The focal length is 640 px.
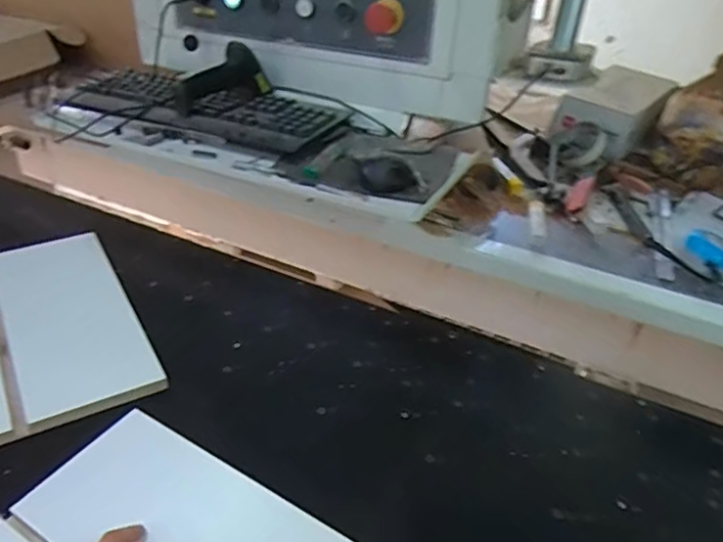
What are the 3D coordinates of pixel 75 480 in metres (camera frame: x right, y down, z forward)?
(-0.298, 0.219, 0.645)

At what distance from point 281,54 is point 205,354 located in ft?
1.524

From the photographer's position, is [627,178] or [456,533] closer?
[456,533]

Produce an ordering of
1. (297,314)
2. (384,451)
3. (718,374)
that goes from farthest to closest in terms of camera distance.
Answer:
(718,374), (297,314), (384,451)

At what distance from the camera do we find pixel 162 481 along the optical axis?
0.644 m

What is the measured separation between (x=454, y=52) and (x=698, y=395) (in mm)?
724

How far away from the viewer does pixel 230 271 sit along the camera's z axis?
99.6 centimetres

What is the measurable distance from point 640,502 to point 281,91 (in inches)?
28.46

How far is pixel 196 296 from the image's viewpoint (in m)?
0.966

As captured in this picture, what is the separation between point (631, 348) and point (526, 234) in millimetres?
388

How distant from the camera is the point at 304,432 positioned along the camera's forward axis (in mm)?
754

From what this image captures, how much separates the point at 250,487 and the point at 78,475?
188mm

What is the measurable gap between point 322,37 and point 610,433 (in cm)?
65.9

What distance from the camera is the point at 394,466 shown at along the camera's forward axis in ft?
2.369

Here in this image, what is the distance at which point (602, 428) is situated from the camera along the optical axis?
782 millimetres

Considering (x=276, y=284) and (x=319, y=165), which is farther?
(x=276, y=284)

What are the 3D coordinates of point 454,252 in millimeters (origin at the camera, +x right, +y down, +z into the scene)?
(124, -24, 866)

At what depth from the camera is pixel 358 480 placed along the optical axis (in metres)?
0.713

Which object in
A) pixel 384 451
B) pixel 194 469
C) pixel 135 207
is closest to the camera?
pixel 194 469

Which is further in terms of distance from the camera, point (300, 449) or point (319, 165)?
point (319, 165)

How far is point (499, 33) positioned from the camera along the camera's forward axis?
0.837 meters

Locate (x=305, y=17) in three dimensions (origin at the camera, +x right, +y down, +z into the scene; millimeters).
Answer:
(-82, -370, 925)

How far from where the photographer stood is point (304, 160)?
831mm
